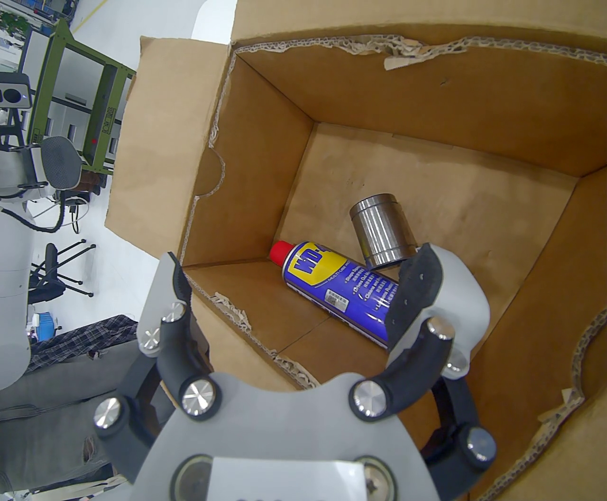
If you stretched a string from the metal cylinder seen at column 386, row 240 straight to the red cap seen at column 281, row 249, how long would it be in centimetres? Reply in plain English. Around 13.4 centimeters, point to point.
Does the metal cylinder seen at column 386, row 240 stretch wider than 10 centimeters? No.
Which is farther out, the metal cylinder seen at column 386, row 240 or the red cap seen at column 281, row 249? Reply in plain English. The red cap, I'd say.
